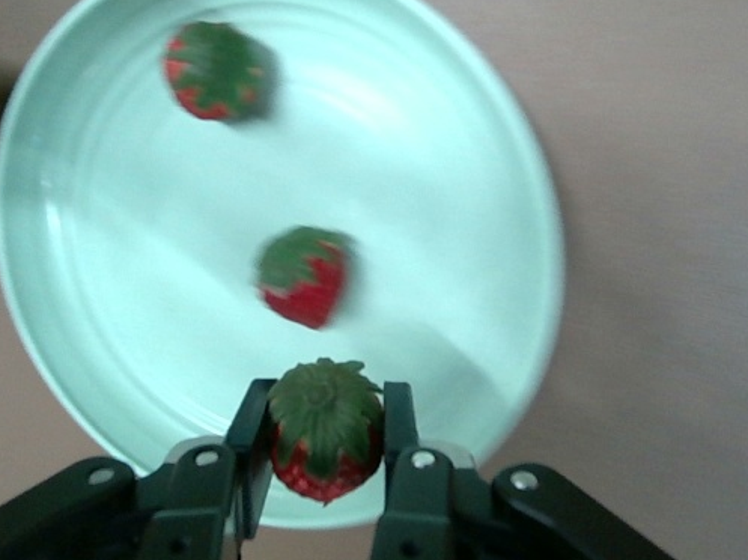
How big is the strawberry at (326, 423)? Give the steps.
Actual size ≈ 3.3 cm
Endpoints: (323, 358), (330, 500)
Apparent size = √((330 − 323)² + (500 − 358)²) = 142 px
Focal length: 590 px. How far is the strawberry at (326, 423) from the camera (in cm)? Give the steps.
Depth = focal length × actual size ÷ apparent size = 590 × 3.3 ÷ 142 = 13.7 cm
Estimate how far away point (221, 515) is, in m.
0.095
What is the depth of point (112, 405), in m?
0.229
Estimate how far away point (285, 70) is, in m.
0.197
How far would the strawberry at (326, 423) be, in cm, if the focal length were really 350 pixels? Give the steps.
Depth = focal length × actual size ÷ apparent size = 350 × 3.3 ÷ 142 = 8.1 cm
